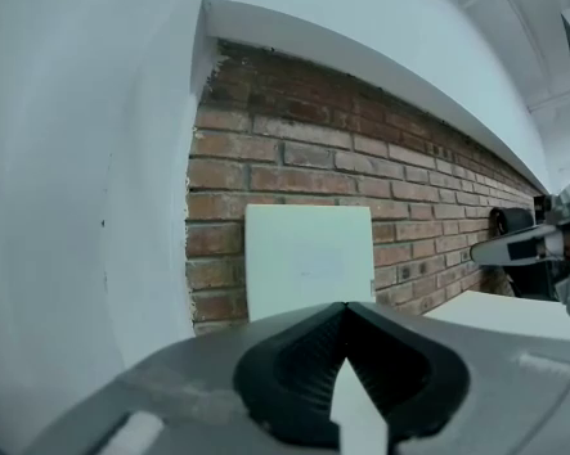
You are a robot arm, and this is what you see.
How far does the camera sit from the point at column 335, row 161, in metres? 0.416 m
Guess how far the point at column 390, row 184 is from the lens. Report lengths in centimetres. 45.6 cm
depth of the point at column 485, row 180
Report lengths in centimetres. 62.8 cm
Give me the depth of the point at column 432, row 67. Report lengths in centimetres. 32.6 cm
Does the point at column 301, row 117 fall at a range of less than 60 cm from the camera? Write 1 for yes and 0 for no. 1
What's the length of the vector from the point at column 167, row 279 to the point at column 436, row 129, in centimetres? 88.9 cm
